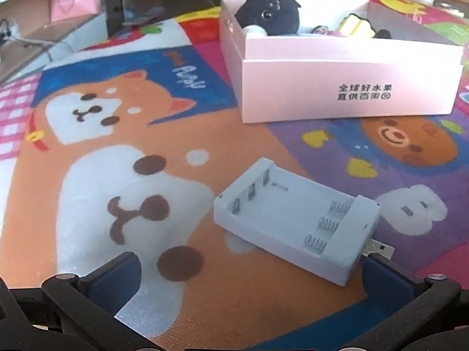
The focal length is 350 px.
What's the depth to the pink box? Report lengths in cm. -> 24.7cm
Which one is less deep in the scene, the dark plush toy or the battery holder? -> The battery holder
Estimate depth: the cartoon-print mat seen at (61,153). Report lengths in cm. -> 23.8cm
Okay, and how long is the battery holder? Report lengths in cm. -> 7.4cm
